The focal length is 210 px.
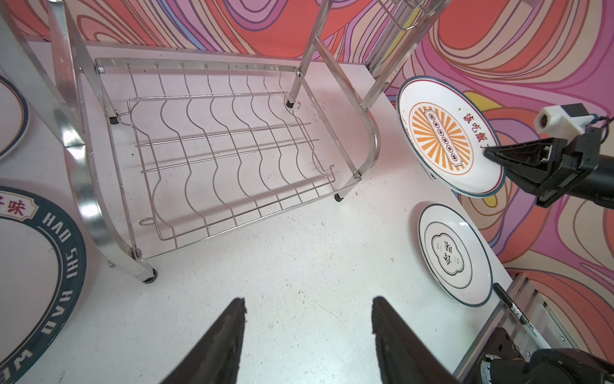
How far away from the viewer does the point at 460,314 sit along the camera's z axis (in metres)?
0.412

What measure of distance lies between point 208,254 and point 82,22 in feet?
1.430

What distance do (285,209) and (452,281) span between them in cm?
36.9

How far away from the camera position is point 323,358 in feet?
0.951

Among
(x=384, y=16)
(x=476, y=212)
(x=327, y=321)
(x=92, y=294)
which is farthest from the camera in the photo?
(x=384, y=16)

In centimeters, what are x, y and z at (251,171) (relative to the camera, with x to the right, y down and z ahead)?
(-10.0, -2.8, 37.2)

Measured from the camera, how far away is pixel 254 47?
1.763 feet

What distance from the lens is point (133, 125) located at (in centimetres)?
32.4

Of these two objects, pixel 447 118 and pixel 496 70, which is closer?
pixel 447 118

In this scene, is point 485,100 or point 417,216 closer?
point 417,216

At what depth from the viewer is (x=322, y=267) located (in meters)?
0.346

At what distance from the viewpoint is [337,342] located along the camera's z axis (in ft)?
1.002

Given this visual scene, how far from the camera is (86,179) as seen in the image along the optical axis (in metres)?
0.148

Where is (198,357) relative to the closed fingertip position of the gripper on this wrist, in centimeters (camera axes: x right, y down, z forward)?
(-3.2, -0.4, -3.1)

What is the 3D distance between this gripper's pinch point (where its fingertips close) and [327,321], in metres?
0.256

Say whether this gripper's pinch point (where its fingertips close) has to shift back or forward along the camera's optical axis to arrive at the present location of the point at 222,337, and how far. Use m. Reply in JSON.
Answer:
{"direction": "back", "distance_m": 0.022}

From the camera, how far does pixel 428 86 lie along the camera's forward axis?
0.355 meters

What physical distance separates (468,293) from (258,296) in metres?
0.418

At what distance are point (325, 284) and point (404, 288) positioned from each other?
15.9 centimetres

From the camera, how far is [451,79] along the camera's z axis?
591 mm

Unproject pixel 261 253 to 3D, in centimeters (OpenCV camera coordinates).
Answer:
(-7.1, 9.0, 31.9)

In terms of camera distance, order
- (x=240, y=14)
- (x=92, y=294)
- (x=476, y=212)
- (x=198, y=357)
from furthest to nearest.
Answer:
(x=476, y=212)
(x=240, y=14)
(x=92, y=294)
(x=198, y=357)

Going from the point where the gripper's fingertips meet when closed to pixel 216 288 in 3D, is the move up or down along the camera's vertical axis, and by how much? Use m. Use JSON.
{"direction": "down", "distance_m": 0.070}

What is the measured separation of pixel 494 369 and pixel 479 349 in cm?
4.5

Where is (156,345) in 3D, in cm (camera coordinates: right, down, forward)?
(-16.6, 15.9, 23.3)

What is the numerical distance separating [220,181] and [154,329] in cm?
19.1

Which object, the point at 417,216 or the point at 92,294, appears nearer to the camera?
the point at 92,294
